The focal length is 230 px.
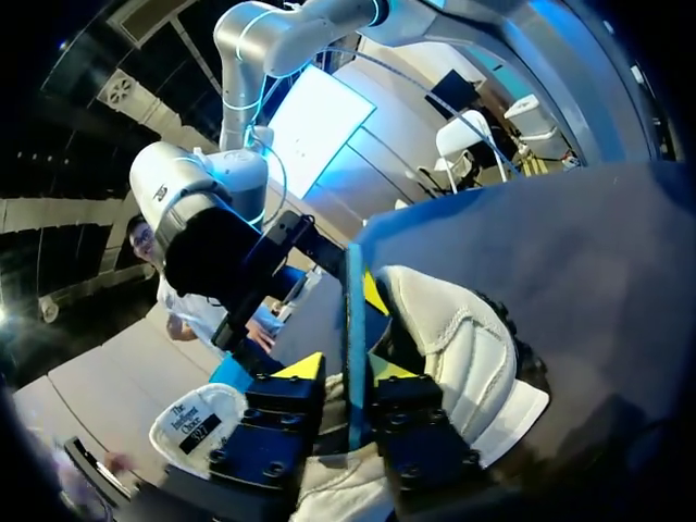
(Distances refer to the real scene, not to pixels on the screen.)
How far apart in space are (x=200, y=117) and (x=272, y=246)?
507.8cm

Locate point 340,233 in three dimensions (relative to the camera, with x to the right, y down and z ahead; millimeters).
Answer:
(-49, -333, 2300)

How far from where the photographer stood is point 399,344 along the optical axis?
0.12 m

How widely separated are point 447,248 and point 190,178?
1.095 ft

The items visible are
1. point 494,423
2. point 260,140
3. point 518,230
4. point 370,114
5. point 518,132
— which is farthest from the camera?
point 518,132

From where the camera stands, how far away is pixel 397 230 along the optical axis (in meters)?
0.56

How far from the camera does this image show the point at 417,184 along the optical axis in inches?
80.00

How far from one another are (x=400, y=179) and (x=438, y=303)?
220.0cm

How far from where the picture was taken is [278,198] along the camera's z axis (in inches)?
85.48

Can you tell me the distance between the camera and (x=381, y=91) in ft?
6.07

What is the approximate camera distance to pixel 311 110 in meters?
1.48

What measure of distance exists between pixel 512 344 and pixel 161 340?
277.2cm

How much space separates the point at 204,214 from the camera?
117 mm

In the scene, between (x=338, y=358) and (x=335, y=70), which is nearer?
(x=338, y=358)

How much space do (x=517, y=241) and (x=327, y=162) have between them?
1.77 meters

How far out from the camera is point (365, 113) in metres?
1.42

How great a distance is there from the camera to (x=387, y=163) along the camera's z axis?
2008 millimetres

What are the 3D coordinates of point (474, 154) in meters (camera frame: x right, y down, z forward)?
(1.364, -1.180, 1.949)

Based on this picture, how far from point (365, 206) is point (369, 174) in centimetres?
30.9

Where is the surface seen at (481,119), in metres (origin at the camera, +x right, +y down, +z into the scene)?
(0.601, -0.654, 0.733)

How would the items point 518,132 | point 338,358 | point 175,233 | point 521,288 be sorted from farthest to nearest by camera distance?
point 518,132 → point 338,358 → point 521,288 → point 175,233

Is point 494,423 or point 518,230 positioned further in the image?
point 518,230

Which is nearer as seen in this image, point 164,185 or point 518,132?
point 164,185
